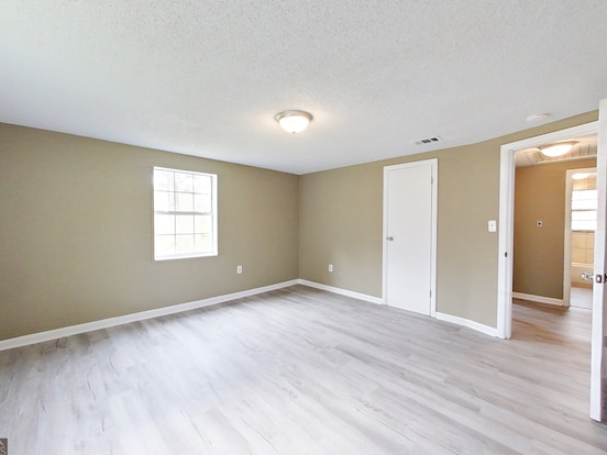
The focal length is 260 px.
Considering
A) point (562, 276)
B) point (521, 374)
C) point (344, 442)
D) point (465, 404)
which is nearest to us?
point (344, 442)

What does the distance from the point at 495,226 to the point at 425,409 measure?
2.27 m

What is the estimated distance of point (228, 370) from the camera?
7.50 ft

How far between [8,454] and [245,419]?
130 centimetres

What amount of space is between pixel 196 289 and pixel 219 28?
3.50 meters

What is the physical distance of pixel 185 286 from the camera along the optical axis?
3.82m

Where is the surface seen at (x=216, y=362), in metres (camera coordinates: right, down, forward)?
(-0.83, 1.26, 2.42)

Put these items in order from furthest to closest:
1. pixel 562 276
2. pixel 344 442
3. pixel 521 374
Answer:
pixel 562 276, pixel 521 374, pixel 344 442

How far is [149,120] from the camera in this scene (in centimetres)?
249

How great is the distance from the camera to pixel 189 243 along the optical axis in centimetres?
398

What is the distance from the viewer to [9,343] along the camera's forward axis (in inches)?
98.9

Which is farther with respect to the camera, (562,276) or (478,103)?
(562,276)

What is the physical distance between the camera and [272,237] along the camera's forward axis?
5.02 meters

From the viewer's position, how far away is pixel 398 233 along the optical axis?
4.08 m

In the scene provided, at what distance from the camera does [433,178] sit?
372 cm

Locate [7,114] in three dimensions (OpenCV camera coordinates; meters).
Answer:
(-2.78, -1.06, 2.29)

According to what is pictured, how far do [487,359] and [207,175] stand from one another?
418 centimetres

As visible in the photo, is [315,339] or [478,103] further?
[315,339]

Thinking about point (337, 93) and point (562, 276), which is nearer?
point (337, 93)

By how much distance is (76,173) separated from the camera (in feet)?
9.50

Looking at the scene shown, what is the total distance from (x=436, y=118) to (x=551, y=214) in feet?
11.5

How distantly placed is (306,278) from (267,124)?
351 cm

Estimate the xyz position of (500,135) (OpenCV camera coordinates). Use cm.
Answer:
(222, -104, 311)
